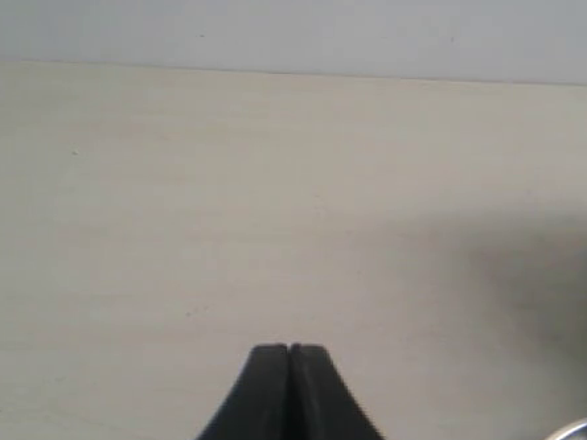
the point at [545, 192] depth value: 20 in
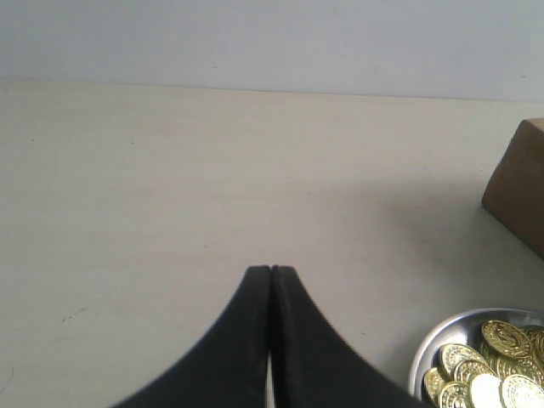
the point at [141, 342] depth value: 12 in
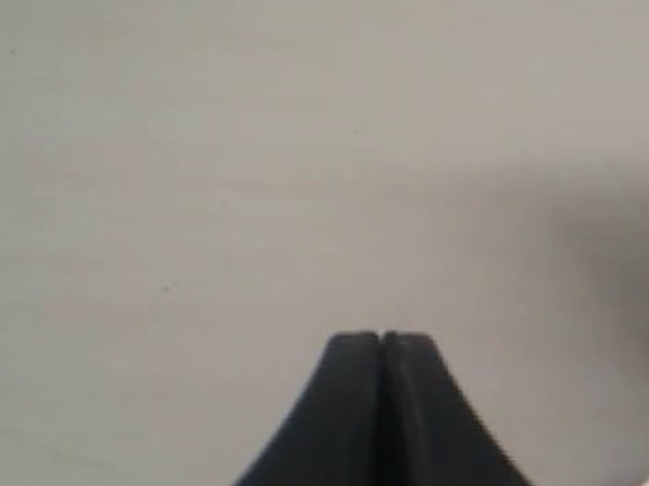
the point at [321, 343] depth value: 15 in
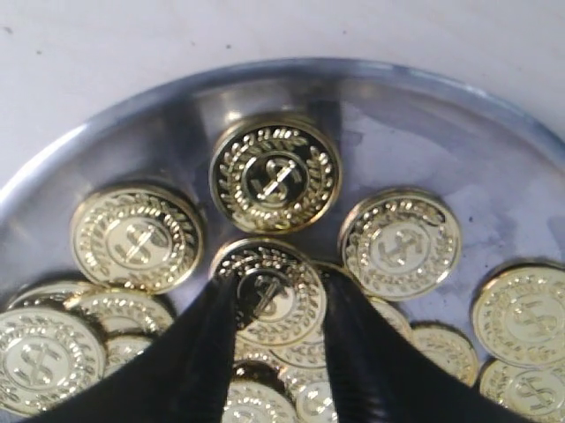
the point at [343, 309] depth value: 4 in
